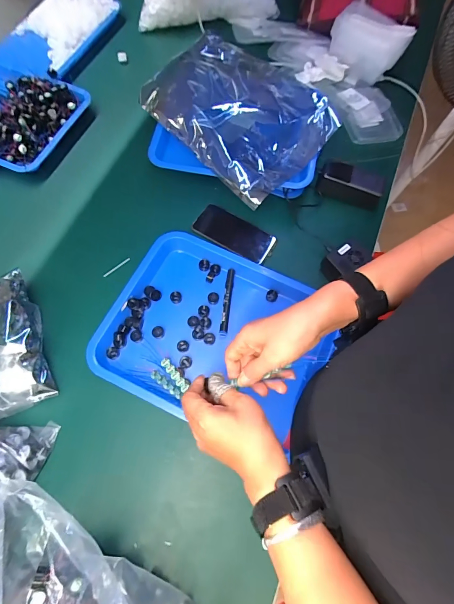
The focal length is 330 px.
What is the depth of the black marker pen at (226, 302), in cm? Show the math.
Opposite edges: (231, 268), (222, 335)
True span parallel to the image plane ~ 12.3 cm
Apparent span = sqrt((231 - 222)**2 + (335 - 268)**2) = 68 px
Depth = focal length * true span / apparent span = 330 * 12.3 / 68 = 59.7 cm
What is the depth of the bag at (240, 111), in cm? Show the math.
Opposite edges: (181, 53), (304, 167)
True span parallel to the image plane ~ 32.5 cm
Apparent span = sqrt((304 - 181)**2 + (167 - 53)**2) = 168 px
Depth = focal length * true span / apparent span = 330 * 32.5 / 168 = 63.8 cm
